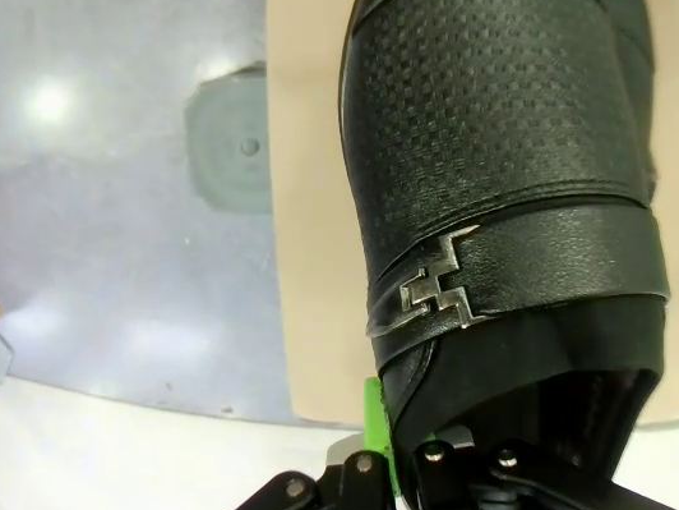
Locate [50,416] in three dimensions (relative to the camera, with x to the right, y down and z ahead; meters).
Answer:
(-1.456, 0.793, 1.910)

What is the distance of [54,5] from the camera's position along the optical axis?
118.1 cm

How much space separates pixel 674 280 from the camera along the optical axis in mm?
354

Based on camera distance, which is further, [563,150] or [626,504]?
[563,150]

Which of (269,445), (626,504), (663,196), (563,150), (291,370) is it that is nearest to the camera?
(626,504)

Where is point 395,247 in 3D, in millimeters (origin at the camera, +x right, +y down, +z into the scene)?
(14, -2, 116)

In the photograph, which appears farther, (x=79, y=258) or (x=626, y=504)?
(x=79, y=258)

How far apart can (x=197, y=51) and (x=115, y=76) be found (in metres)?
0.296

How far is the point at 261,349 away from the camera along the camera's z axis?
1563mm

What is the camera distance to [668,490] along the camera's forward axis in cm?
112.5

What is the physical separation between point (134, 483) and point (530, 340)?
243.5 cm

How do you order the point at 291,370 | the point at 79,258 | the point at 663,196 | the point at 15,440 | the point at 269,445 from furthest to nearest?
the point at 15,440 > the point at 269,445 > the point at 79,258 > the point at 291,370 > the point at 663,196

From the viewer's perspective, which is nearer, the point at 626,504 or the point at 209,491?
the point at 626,504

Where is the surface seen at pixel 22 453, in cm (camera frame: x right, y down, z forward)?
(-189.0, 114.9, 210.5)

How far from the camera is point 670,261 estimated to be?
348 millimetres

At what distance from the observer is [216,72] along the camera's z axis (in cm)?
121.8

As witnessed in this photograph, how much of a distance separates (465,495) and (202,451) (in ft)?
6.454

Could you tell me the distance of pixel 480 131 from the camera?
0.103 meters

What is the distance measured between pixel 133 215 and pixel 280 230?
123.2 centimetres

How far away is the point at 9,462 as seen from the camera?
2184mm

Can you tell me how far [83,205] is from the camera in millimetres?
1450

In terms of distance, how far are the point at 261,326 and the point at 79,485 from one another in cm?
168.2

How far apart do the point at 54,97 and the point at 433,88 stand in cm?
163.7
